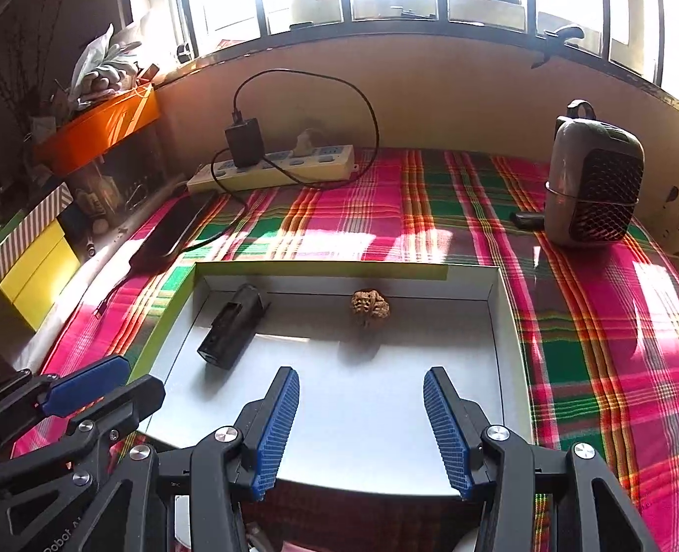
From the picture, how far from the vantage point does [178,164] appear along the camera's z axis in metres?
0.551

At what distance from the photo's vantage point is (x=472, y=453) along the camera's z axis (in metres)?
0.063

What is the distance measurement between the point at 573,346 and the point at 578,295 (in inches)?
2.35

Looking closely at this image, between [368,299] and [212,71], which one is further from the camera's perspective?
[212,71]

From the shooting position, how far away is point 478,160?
41.7 cm

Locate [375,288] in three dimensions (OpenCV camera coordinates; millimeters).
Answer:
(27, 9, 227)

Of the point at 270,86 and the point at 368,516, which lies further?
the point at 270,86

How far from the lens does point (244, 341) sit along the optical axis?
0.700 ft

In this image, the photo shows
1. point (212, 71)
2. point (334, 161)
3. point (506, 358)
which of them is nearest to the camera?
point (506, 358)

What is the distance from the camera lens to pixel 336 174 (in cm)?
38.6

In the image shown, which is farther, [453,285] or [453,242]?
[453,242]

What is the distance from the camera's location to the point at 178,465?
0.064m

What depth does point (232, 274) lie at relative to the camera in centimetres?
24.5

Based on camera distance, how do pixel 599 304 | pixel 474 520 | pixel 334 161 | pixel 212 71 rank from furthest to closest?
pixel 212 71 → pixel 334 161 → pixel 599 304 → pixel 474 520

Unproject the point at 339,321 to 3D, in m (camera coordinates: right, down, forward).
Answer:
(0.000, 0.033, 0.221)

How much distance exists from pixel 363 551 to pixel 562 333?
0.202 m

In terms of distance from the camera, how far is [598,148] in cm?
17.4

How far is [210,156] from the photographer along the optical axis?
1.754 ft

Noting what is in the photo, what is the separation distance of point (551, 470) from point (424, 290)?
0.560 ft

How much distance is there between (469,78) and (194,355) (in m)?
0.494

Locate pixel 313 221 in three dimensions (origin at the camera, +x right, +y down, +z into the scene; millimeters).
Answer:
(-28, -59, 324)

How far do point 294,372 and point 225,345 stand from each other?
10.4 cm

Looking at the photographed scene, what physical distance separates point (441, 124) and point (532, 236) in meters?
0.256
